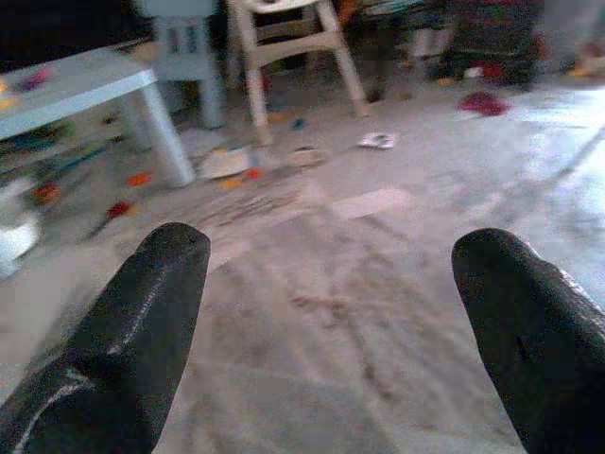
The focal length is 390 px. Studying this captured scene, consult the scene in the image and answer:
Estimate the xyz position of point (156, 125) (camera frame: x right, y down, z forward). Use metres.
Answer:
(-0.507, -0.354, 1.300)

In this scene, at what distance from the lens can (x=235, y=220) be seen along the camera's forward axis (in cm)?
129.1

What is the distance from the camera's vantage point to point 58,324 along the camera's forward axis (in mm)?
1027

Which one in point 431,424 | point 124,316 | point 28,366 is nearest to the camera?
point 124,316

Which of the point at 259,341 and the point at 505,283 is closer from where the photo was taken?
the point at 505,283

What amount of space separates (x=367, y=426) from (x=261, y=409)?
0.227 meters

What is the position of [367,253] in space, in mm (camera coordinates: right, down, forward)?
(177, 70, 1126)

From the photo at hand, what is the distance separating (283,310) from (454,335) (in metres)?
0.421

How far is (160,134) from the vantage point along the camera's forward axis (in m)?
1.324

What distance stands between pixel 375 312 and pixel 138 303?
37.38 inches

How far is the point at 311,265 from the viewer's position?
1109 mm

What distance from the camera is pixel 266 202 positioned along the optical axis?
1.349 metres

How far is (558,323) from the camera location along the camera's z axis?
64 millimetres

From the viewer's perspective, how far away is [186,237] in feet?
0.299

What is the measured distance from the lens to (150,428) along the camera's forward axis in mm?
71

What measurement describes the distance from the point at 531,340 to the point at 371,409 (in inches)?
32.85

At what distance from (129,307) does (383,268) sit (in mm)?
1048

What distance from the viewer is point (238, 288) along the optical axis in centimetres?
106.9

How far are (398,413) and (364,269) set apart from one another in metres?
0.391

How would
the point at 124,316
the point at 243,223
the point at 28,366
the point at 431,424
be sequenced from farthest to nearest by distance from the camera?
the point at 243,223
the point at 28,366
the point at 431,424
the point at 124,316

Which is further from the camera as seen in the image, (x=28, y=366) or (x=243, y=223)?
(x=243, y=223)

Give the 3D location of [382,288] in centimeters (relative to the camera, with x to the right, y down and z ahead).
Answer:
(20.1, 15.7, 102.6)

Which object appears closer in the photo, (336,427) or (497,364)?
(497,364)
